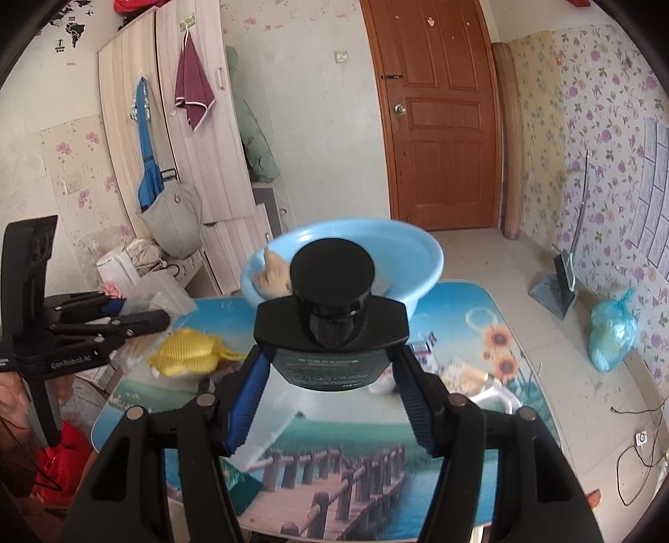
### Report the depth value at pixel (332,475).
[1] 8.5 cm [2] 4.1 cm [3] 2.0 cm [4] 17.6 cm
[4] 17.6 cm

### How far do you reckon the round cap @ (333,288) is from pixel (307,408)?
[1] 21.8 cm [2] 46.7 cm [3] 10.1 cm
[1] 21.8 cm

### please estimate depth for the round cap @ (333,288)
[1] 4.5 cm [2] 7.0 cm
[2] 7.0 cm

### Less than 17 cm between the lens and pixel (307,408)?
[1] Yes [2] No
[2] No

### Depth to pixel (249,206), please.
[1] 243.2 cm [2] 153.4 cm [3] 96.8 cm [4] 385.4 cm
[3] 96.8 cm

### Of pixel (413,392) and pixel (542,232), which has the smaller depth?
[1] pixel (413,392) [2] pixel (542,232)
[1] pixel (413,392)

